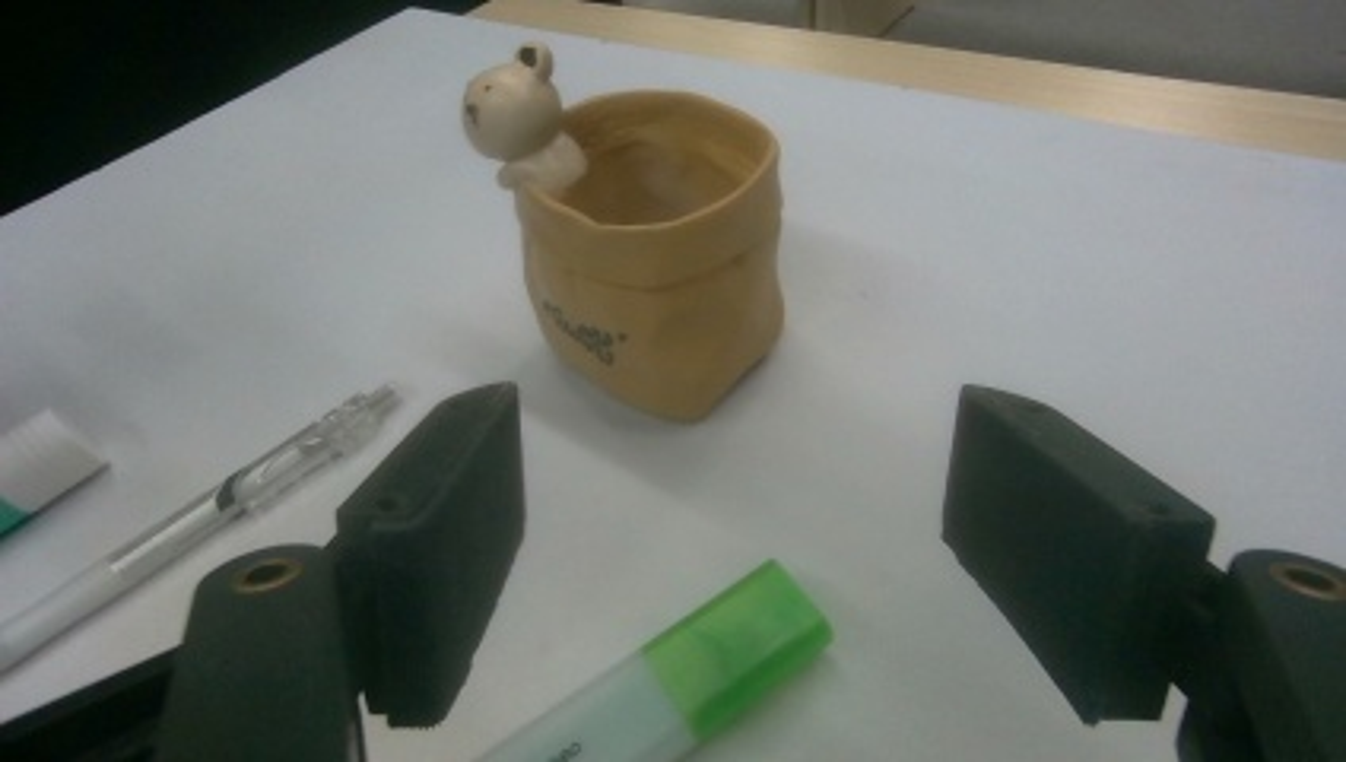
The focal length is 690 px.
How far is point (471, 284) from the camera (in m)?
0.29
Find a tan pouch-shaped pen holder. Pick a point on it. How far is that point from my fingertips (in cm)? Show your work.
Where the fingertips would meet: pixel (726, 434), depth ≈ 11.2 cm
Tan pouch-shaped pen holder: pixel (661, 265), depth ≈ 17.4 cm
Ahead = object depth − fingertip depth = 17.4 − 11.2 = 6.2 cm
Right of the fingertips ≈ -1.1 cm
Down from the fingertips ≈ -3.8 cm
Total distance = √(ahead² + right² + down²) = √(6.2² + (-1.1)² + (-3.8)²) = 7.4 cm
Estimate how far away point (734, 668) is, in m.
0.15
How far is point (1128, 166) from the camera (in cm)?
28.5
